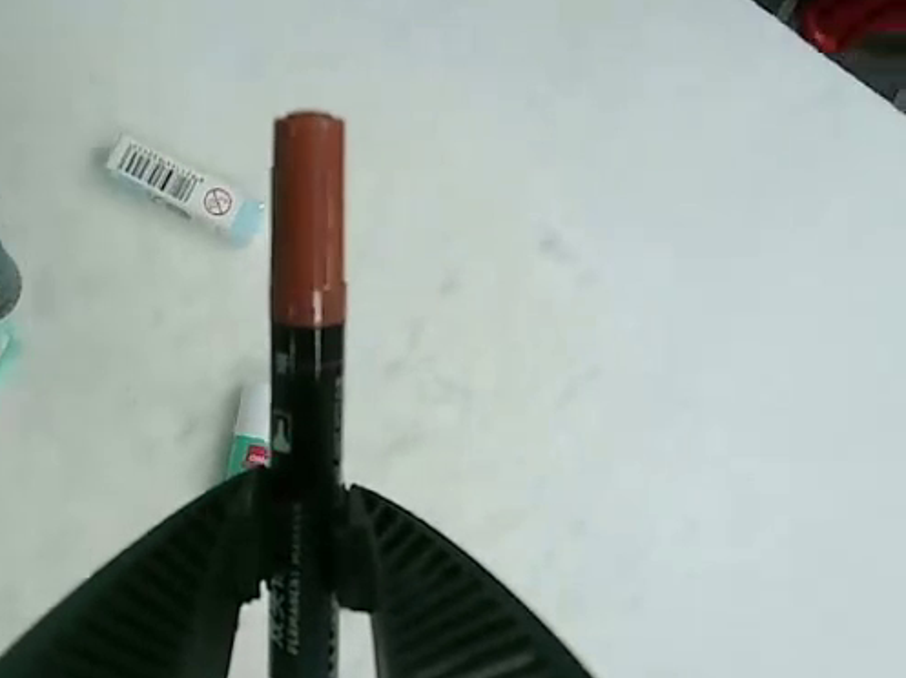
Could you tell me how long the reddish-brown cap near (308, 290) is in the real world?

2.9 centimetres

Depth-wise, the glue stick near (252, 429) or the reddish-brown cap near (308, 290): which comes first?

The reddish-brown cap

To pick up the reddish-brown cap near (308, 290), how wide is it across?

1.0 centimetres

